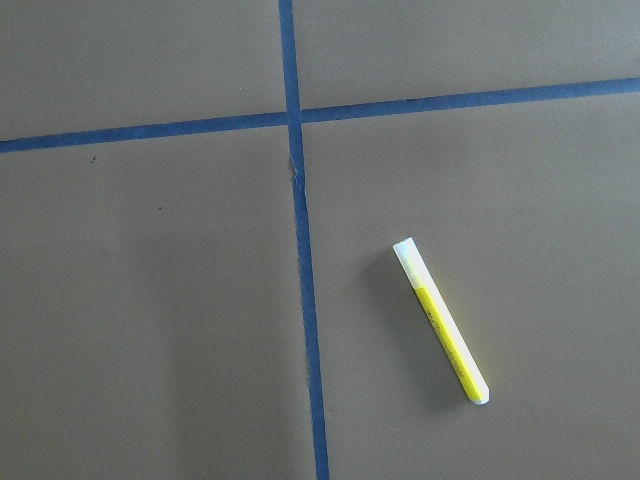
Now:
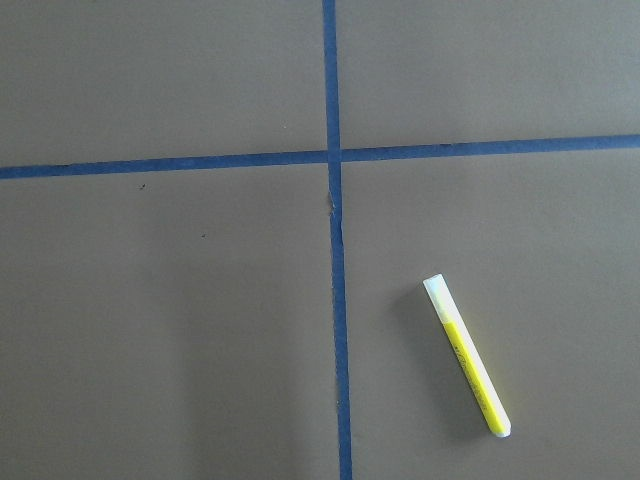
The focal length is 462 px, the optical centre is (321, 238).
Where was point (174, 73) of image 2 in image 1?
[120, 36]
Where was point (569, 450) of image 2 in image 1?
[551, 415]
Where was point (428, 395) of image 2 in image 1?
[403, 364]
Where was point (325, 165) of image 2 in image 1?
[285, 127]
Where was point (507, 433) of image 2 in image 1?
[485, 400]
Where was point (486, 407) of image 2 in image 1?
[463, 374]
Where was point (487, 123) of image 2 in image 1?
[455, 74]
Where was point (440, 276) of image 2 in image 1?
[410, 239]
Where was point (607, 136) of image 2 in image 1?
[583, 83]
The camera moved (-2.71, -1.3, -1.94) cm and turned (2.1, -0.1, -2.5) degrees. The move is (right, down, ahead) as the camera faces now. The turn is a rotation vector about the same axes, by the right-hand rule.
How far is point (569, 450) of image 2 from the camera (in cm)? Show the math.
Same point in image 1: (551, 415)
Lens distortion: small
With the camera's turn undone = (551, 415) rotated by (-2.1, 0.1, 2.5) degrees = (547, 445)
Disparity in x = 547 − 569 = -22 px
Pixels from centre = 547 − 321 = 226 px
Depth = (focal length × move right − pixels from centre × move ahead) / disparity = (462 × (-2.71) − 226 × (-1.94)) / (-22) = (-1252.02 − (-438.44)) / (-22) = -813.58 / (-22) = 37.0 cm
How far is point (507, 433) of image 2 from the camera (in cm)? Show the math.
Same point in image 1: (485, 400)
Lens distortion: small
With the camera's turn undone = (485, 400) rotated by (-2.1, 0.1, 2.5) degrees = (481, 427)
Disparity in x = 481 − 507 = -26 px
Pixels from centre = 481 − 321 = 160 px
Depth = (focal length × move right − pixels from centre × move ahead) / disparity = (462 × (-2.71) − 160 × (-1.94)) / (-26) = (-1252.02 − (-310.4)) / (-26) = -941.62 / (-26) = 36.2 cm
